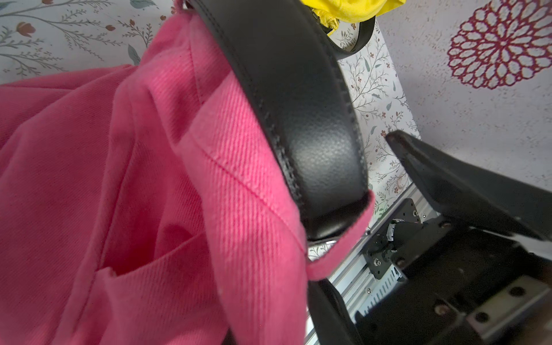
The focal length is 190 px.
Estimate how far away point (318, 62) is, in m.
0.064
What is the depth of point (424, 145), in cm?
11.1
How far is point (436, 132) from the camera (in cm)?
54.8
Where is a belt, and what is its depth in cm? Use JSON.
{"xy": [314, 120], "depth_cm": 6.3}
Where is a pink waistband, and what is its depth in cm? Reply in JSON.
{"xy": [238, 167], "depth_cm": 6.0}
